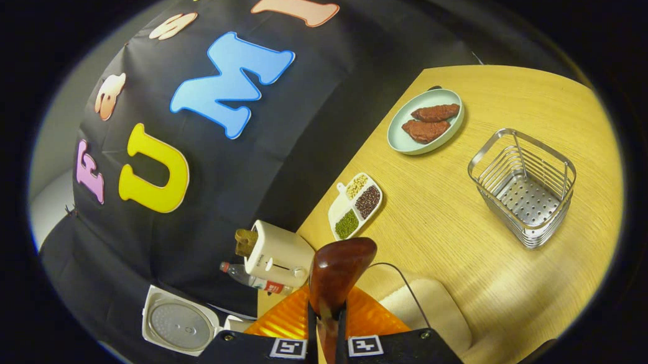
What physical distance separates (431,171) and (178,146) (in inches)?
28.47

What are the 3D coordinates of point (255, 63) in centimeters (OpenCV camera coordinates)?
(-20.3, -41.3, 48.0)

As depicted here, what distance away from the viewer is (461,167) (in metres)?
0.269

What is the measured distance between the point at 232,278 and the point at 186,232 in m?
0.310

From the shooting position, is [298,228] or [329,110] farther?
[298,228]

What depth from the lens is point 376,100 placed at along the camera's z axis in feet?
1.847

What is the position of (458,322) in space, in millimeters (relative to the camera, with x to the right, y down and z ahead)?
(155, 174, 131)

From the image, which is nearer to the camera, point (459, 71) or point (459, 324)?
point (459, 324)

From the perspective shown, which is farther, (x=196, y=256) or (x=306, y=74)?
(x=196, y=256)

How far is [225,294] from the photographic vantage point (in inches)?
28.35

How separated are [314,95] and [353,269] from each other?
574 mm

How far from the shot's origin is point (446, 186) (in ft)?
0.919

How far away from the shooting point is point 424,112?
37.8 centimetres

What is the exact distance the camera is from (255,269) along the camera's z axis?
411 millimetres

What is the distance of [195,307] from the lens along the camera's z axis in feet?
1.222

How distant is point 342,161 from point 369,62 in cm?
38.3

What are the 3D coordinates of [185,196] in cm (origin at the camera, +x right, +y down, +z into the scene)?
(-50.0, 4.7, 59.5)

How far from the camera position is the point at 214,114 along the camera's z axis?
524 millimetres

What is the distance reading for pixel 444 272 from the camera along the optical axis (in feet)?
0.669

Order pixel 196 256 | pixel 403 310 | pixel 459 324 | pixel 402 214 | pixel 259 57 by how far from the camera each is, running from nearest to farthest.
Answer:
pixel 459 324
pixel 403 310
pixel 402 214
pixel 259 57
pixel 196 256

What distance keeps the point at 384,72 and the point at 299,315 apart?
67.9 cm

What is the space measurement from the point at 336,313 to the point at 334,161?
22.20 inches

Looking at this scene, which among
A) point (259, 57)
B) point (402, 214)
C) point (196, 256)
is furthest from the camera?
point (196, 256)
